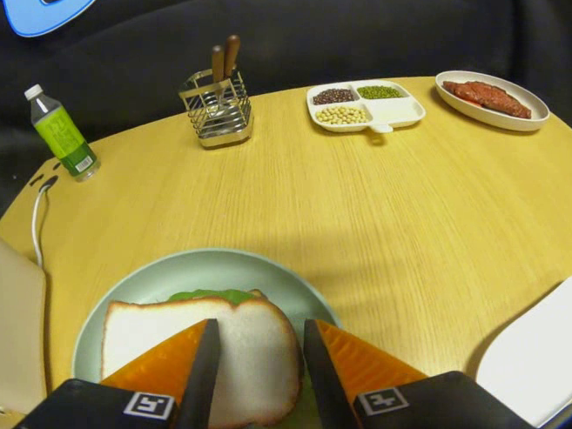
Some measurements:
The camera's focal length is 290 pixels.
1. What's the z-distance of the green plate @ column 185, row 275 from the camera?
0.210 meters, roughly.
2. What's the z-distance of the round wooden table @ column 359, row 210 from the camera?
0.254 meters, roughly.
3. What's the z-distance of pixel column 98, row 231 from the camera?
0.307 meters, roughly.
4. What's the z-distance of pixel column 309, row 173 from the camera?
0.305 meters, roughly.
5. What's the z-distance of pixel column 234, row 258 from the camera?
0.204 meters, roughly.
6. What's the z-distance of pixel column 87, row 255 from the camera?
0.278 meters, roughly.
